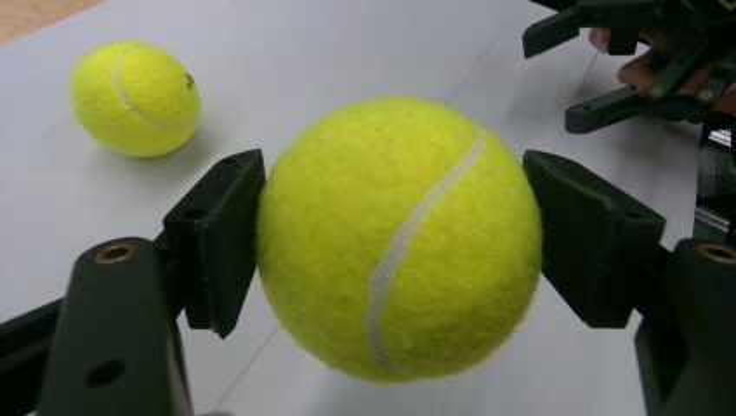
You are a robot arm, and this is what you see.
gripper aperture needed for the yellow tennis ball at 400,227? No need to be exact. 3 in.
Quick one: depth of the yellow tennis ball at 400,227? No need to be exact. 3 in.
